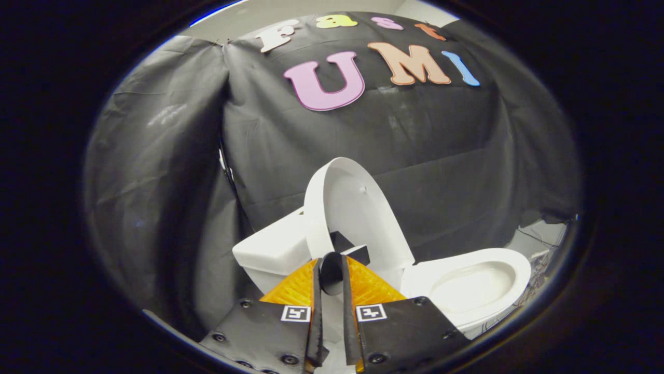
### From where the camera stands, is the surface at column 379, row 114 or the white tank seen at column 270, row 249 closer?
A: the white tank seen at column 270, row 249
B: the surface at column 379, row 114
A

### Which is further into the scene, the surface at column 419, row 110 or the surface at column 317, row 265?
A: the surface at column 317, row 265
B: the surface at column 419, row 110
B

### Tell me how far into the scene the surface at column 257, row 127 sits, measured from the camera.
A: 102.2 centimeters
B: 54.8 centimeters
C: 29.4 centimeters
B

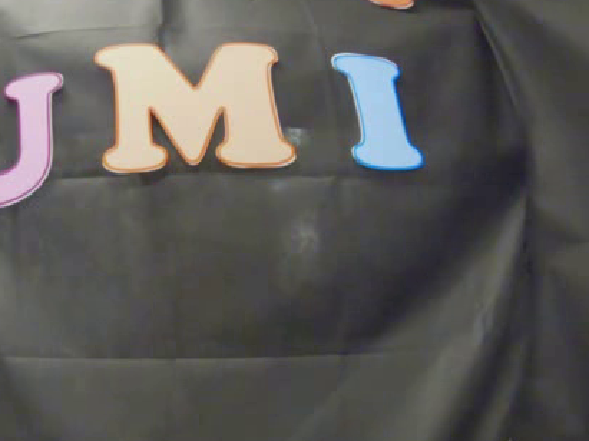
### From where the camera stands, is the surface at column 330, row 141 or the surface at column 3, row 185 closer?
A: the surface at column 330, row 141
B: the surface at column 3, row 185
B

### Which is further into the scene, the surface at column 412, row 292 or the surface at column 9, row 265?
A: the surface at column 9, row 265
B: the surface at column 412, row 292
B

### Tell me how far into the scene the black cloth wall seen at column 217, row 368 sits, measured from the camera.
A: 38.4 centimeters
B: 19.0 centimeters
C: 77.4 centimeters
C

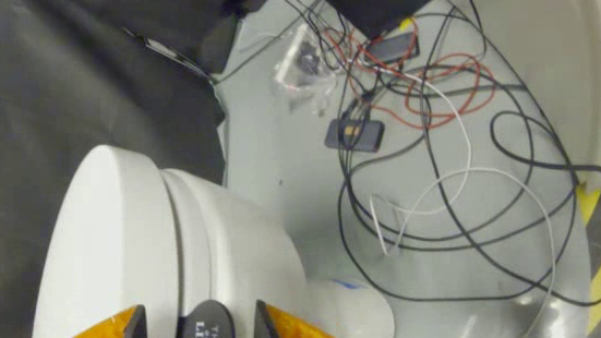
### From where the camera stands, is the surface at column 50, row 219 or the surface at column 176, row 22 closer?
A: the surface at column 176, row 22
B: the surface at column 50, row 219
B

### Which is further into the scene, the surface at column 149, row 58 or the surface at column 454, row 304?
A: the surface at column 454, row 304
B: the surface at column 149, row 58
B

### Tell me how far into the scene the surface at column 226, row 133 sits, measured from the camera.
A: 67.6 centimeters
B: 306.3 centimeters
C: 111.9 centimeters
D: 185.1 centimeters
C

